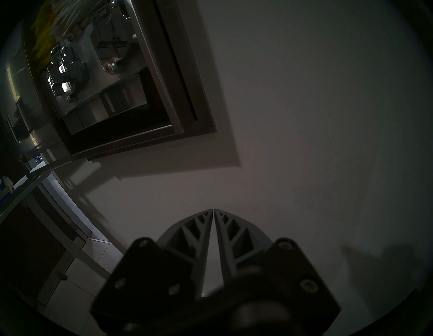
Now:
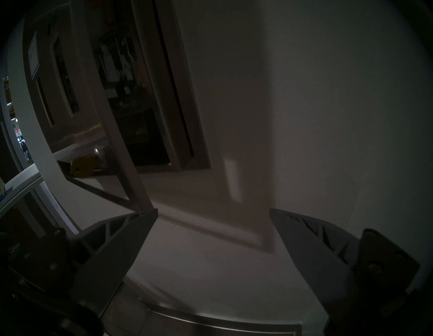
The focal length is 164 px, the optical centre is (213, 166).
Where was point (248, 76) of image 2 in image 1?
[246, 22]
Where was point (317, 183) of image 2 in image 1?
[333, 136]
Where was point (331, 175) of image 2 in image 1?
[348, 125]
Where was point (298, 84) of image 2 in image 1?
[300, 25]
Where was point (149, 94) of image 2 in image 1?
[142, 48]
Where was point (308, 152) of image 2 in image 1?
[321, 99]
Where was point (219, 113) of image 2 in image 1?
[219, 65]
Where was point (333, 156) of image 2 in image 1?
[347, 103]
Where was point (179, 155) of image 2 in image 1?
[180, 114]
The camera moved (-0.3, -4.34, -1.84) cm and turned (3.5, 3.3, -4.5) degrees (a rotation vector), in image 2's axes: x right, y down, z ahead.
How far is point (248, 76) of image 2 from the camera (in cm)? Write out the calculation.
Match in image 1: (246, 22)
Lens distortion: too large to triangulate
Depth by eye: about 20.2 cm
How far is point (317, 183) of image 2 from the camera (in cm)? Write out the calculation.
Match in image 1: (333, 136)
Lens distortion: too large to triangulate
Depth by eye: about 24.7 cm
